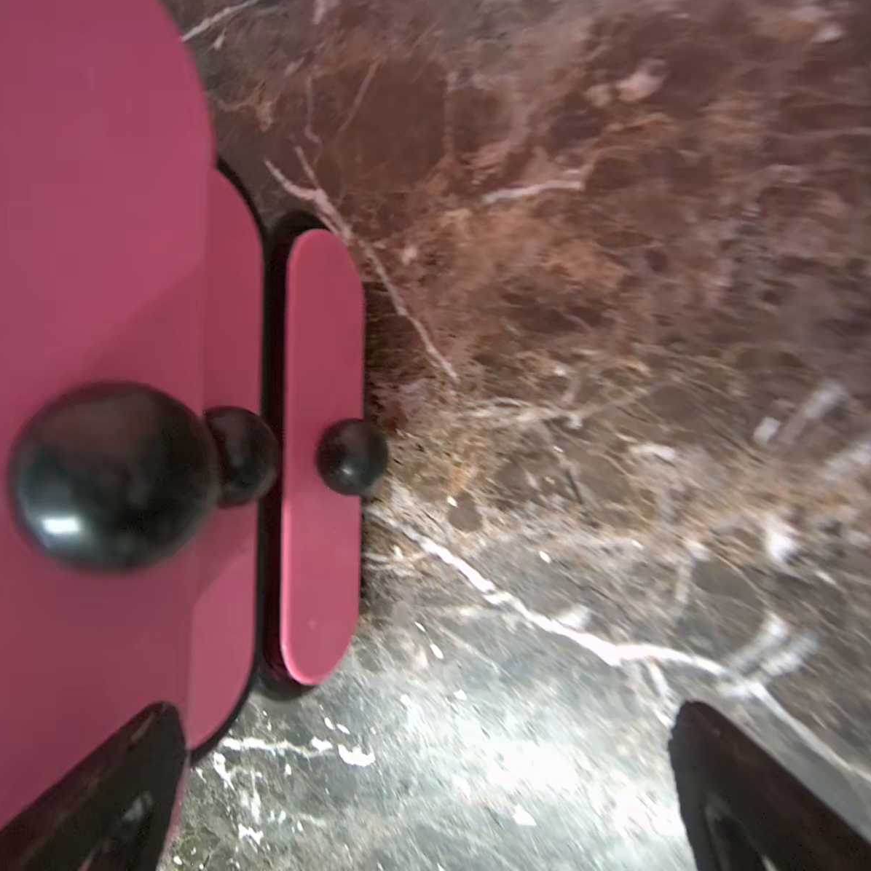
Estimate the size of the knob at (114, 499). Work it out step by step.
Actual span ≈ 3.1 cm
Edge pixels: (114, 383), (114, 571)
Span in the image = 571 - 383 = 188 px
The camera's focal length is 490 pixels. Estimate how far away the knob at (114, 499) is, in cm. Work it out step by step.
Depth = focal length · actual span / span in the image = 490 · 3.1 / 188 = 8.1 cm
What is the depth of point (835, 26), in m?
0.160
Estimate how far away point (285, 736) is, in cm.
26.5
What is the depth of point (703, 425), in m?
0.176
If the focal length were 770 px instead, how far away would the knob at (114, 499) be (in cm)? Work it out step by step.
Depth = focal length · actual span / span in the image = 770 · 3.1 / 188 = 12.7 cm
